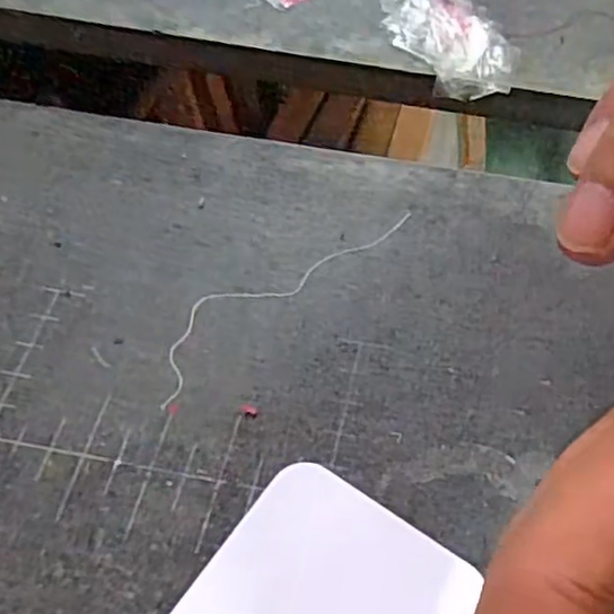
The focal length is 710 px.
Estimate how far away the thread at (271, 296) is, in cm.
23.1
